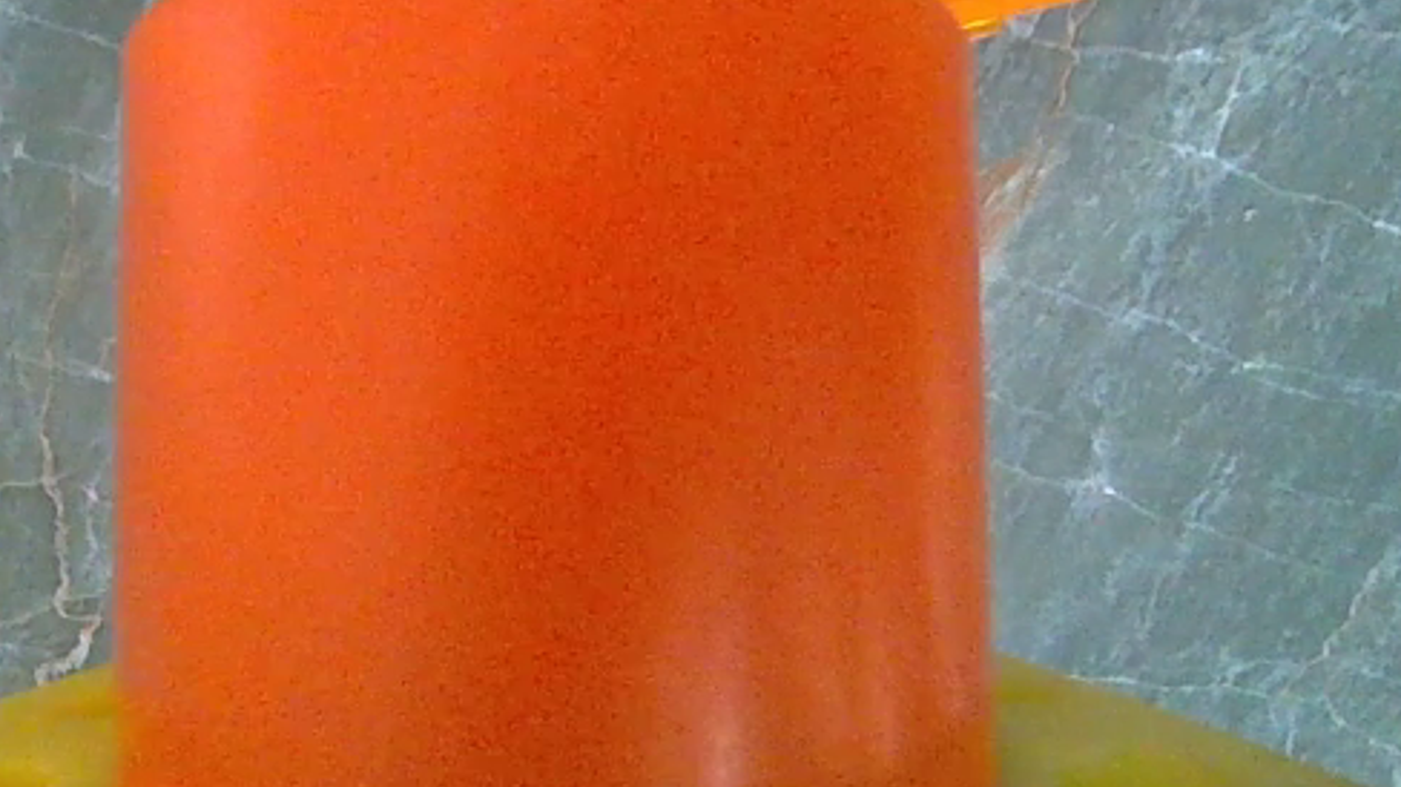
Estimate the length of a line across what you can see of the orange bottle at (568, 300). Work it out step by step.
Actual size ≈ 4.9 cm
Endpoints: (124, 300), (977, 300)
Apparent size = 977 − 124 = 853 px
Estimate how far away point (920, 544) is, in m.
0.060
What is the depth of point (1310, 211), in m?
0.119
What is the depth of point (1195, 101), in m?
0.116
